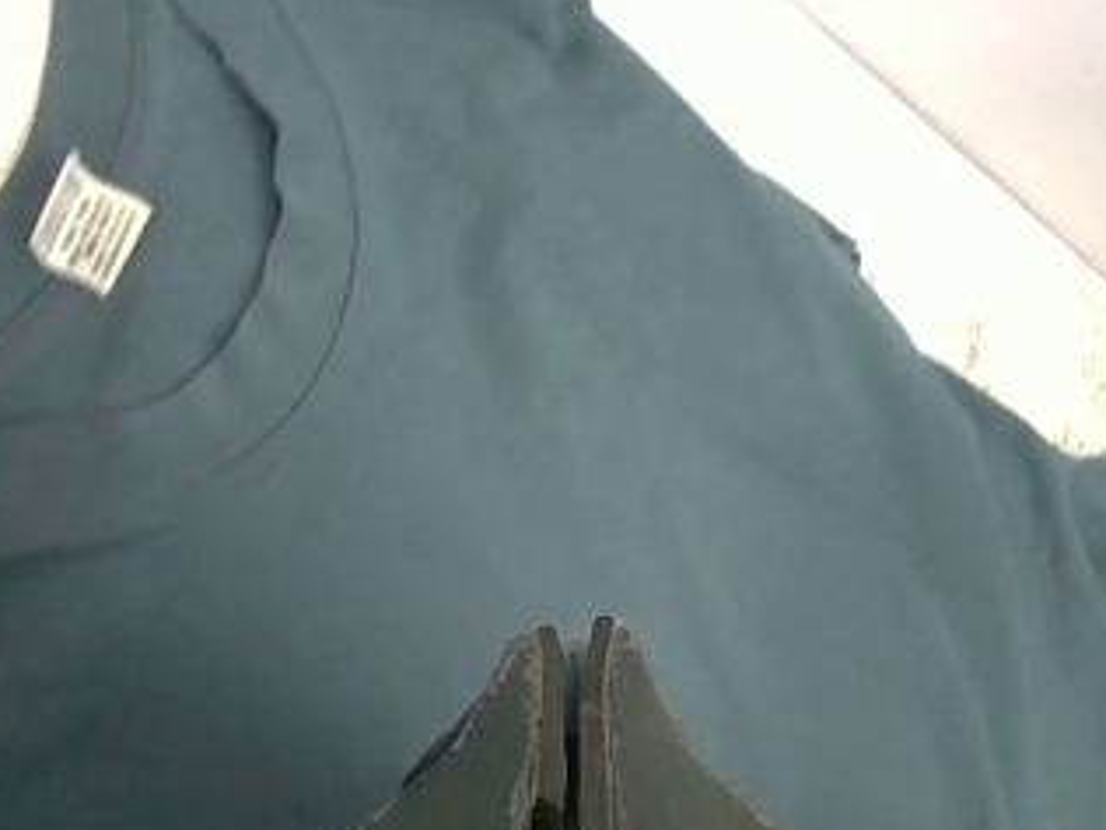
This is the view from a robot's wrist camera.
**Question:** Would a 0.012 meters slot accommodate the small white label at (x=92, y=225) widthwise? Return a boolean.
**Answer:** False

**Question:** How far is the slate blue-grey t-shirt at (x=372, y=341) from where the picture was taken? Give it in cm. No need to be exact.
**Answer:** Approx. 40 centimeters

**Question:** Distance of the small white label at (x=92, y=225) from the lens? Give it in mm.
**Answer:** Approx. 345 millimeters

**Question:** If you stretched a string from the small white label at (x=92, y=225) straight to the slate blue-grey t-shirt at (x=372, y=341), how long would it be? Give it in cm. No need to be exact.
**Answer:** Approx. 8 centimeters

